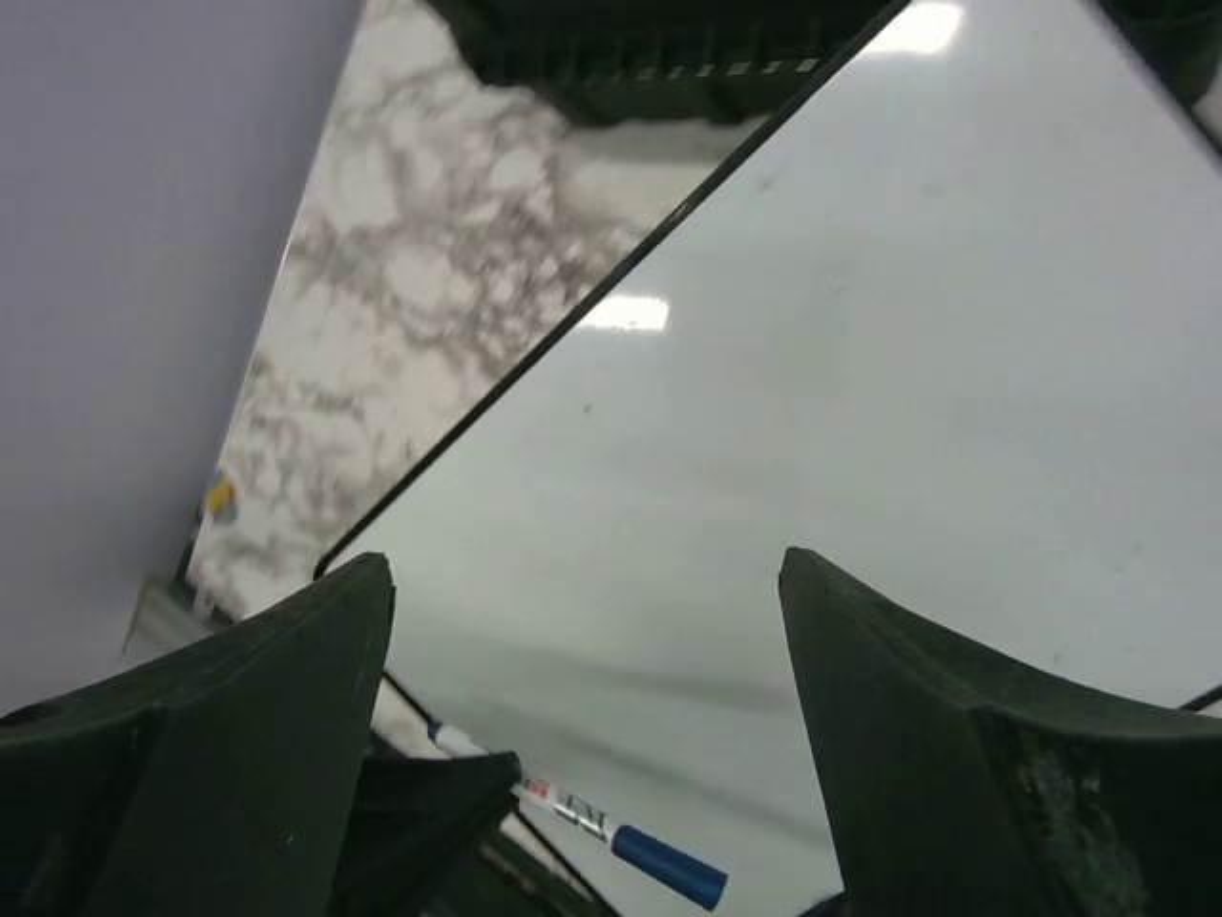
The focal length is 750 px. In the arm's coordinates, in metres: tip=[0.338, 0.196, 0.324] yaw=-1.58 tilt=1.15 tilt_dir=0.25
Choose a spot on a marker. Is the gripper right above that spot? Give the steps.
Marker: at (684, 874)
Where the gripper would land: (887, 599)
Offset right in the picture ≈ -0.034 m
Offset up in the picture ≈ -0.092 m
Picture right, in the arm's axes = (cos(yaw), sin(yaw)) = (cos(-1.58), sin(-1.58)) = (-0.009, -1.000)
Picture up, in the arm's axes = (-sin(yaw), cos(yaw)) = (1.000, -0.009)
Move = offset right × picture right + offset up × picture up = -0.034 × (-0.009, -1.000) + (-0.092) × (1.000, -0.009) = (-0.092, 0.035) m
Target = tip + move = (0.338, 0.196) + (-0.092, 0.035) = (0.246, 0.231) m
Length of the move = √((-0.092)² + 0.035²) = 0.098 m
Lined up (within 0.02 m)? 0.098 ≥ 0.02, so no
